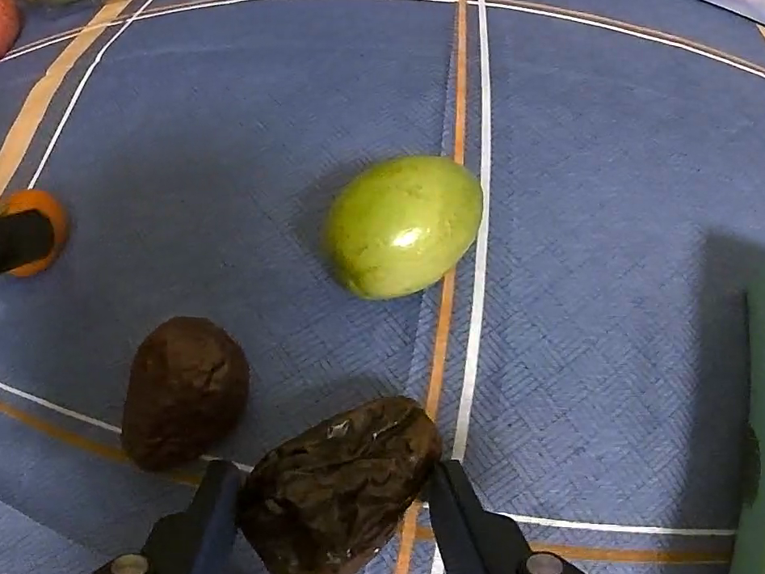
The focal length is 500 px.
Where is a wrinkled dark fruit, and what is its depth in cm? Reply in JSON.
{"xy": [325, 499], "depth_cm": 10.7}
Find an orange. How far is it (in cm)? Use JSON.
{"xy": [39, 200], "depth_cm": 16.7}
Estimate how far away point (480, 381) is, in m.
0.137
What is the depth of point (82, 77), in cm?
22.0
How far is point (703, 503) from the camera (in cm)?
11.2
